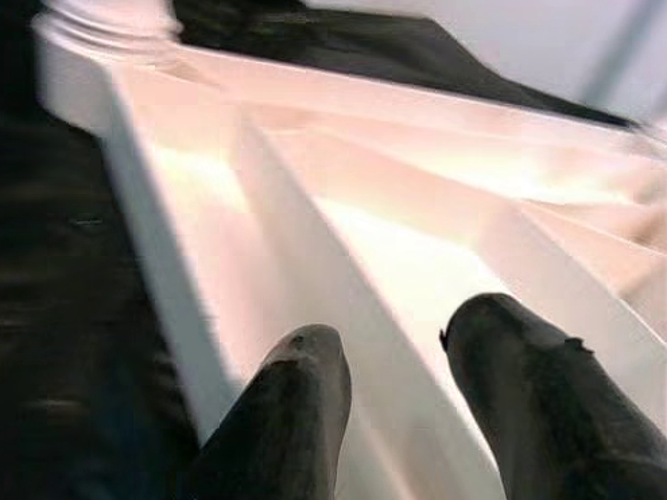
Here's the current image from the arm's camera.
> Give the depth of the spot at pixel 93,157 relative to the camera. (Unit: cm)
roughly 23.2 cm
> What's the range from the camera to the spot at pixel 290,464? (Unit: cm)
roughly 6.2 cm
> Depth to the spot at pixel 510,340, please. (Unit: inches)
roughly 3.2 in
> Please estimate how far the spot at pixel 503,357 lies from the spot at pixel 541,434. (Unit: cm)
roughly 1.6 cm
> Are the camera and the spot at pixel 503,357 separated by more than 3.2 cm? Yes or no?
yes
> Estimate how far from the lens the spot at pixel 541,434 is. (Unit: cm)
roughly 6.5 cm
